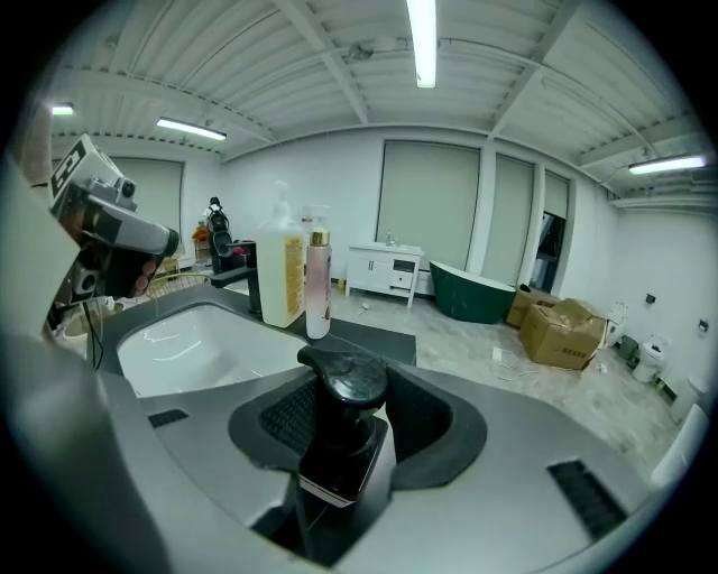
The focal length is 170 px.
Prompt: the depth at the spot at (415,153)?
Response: 2.31 metres

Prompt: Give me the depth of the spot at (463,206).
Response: 2.33 metres

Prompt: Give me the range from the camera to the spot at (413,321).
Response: 1.96 metres

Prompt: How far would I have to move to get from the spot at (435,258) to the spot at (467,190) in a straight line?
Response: 1.25 metres

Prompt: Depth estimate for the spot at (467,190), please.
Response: 2.25 metres

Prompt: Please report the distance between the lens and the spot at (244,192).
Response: 3.17 metres

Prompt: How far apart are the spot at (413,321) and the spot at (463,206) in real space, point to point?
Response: 2.01 metres

